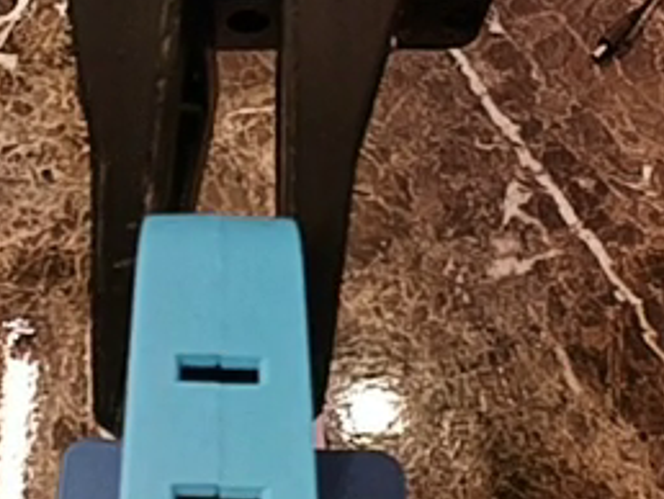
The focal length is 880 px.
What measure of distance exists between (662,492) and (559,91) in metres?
0.166

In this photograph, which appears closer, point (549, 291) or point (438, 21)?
point (438, 21)

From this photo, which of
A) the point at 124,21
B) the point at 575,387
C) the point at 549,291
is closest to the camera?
the point at 124,21

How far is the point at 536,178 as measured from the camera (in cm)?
31.2

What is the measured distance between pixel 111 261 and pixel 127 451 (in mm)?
37

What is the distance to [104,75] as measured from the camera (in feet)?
0.332

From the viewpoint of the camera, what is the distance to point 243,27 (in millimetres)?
161

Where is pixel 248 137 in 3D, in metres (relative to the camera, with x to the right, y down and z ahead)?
(-0.030, -0.041, 0.318)

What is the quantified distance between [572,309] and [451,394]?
0.052 meters

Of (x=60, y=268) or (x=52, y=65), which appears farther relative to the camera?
(x=52, y=65)

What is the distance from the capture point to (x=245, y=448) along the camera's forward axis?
0.240 ft

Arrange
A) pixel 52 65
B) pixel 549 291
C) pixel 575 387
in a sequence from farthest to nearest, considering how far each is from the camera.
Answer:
pixel 52 65
pixel 549 291
pixel 575 387

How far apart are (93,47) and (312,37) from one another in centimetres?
2.6

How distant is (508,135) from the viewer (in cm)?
32.4

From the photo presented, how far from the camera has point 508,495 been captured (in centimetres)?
23.9

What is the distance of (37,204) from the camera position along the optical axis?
0.294m

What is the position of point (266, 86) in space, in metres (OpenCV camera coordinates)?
(-0.025, -0.063, 0.335)

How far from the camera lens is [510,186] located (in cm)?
30.9

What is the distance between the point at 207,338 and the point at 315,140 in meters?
0.033

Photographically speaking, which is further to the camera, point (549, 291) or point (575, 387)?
point (549, 291)

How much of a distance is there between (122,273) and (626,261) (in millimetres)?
226

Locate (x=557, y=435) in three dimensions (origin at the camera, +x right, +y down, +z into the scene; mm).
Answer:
(67, 55, 251)

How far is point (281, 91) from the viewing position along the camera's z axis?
0.345 feet
